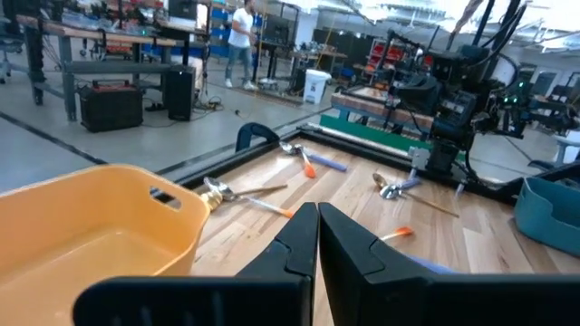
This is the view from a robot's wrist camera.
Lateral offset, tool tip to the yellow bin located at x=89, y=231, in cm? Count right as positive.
-22.7
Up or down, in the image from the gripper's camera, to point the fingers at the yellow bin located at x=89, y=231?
down
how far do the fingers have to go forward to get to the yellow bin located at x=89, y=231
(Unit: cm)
17.0
